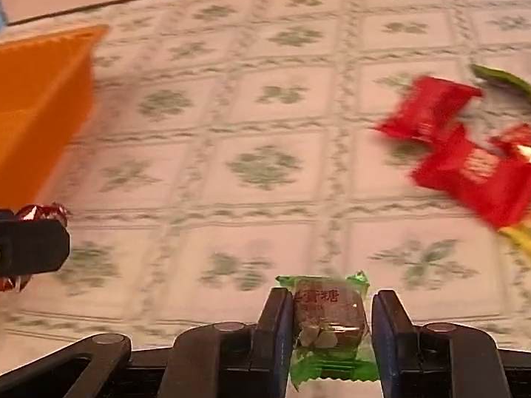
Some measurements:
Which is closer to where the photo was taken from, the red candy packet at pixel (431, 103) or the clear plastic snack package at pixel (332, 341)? the clear plastic snack package
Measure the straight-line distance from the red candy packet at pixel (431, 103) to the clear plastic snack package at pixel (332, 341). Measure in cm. 24.8 cm
